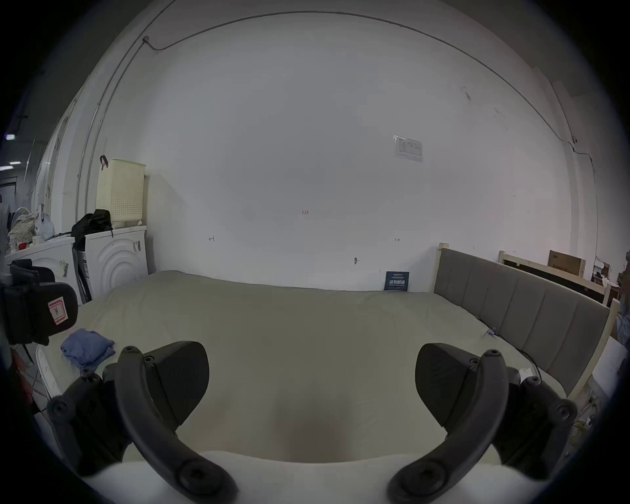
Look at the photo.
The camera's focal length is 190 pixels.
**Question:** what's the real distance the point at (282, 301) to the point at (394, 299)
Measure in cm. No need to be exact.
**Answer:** 63cm

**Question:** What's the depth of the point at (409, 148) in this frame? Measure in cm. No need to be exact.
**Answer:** 104cm

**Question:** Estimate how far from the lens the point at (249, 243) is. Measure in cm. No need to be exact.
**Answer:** 114cm

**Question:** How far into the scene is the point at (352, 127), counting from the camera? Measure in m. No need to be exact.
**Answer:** 1.02m

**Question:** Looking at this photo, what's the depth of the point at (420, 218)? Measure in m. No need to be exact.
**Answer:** 1.12m

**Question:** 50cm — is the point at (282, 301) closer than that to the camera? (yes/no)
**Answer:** No

